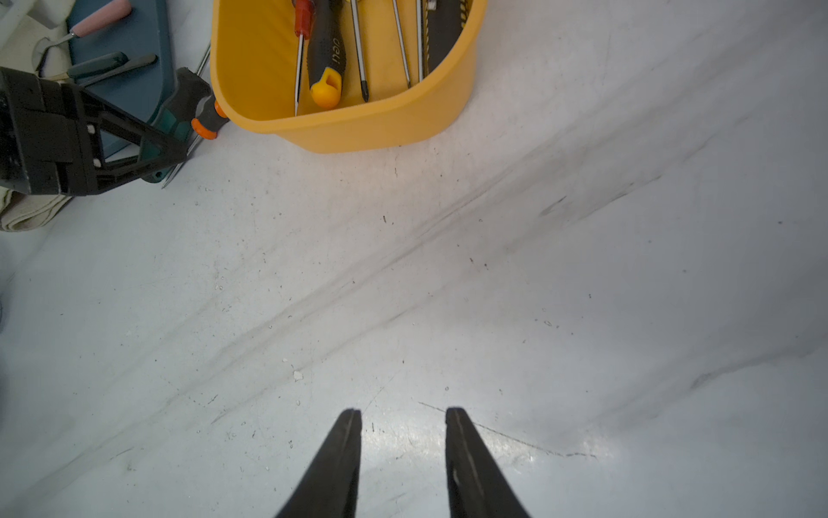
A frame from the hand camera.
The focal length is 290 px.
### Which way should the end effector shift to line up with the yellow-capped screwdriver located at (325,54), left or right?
left

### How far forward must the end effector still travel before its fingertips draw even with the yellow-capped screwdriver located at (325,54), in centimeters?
17.2 centimeters

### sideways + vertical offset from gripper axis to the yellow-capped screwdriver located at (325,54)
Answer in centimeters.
left 5.4 centimeters, up 11.6 centimeters

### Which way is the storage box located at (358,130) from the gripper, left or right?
left

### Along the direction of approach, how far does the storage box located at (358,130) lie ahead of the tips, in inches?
4.5 inches

